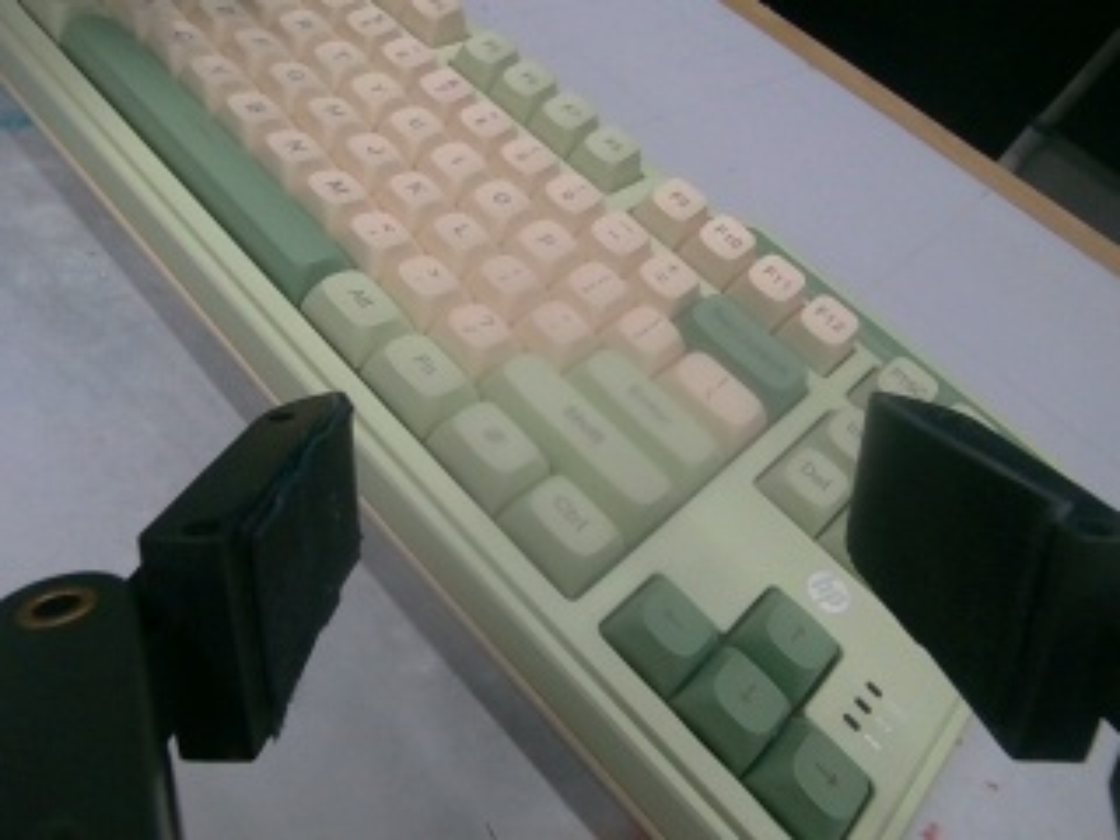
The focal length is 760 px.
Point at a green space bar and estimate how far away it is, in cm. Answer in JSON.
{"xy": [264, 218], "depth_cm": 18.4}
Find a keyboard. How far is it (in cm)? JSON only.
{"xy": [439, 253], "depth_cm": 19.8}
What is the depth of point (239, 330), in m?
0.181
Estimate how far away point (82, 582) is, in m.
0.071
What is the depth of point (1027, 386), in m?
0.291
